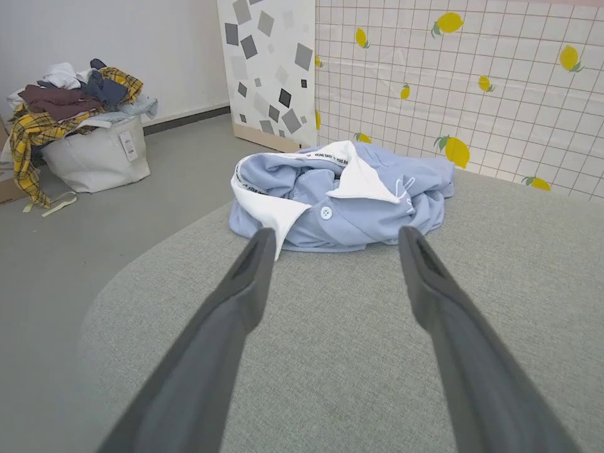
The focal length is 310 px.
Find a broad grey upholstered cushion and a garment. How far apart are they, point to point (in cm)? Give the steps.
Broad grey upholstered cushion: at (596, 285), depth ≈ 26.8 cm
Garment: at (65, 102), depth ≈ 92.2 cm
Difference in the image plane ≈ 110.7 cm
Depth difference = 92.2 − 26.8 = 65.4 cm
Total distance = √(difference in the image plane² + depth difference²) = √(110.7² + 65.4²) = 128.6 cm
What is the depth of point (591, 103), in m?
0.690
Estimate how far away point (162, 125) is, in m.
1.606
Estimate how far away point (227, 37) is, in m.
1.267
